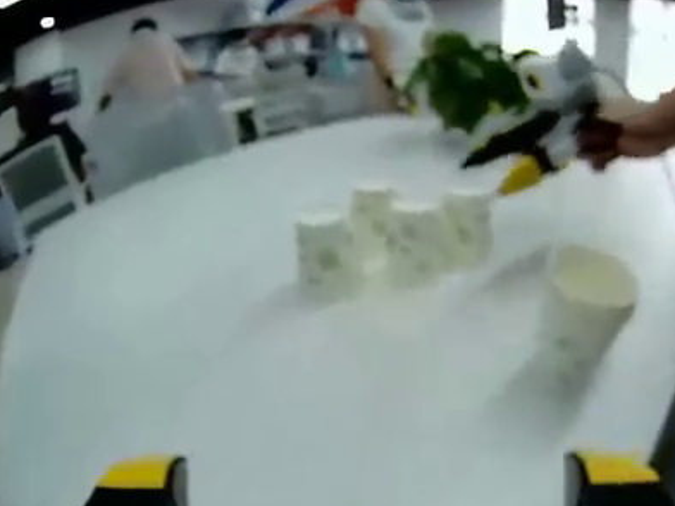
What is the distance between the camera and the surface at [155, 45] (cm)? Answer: 180.0 centimeters
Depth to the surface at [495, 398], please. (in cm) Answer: 24.1 centimeters
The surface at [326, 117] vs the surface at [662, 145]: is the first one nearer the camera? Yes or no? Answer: no
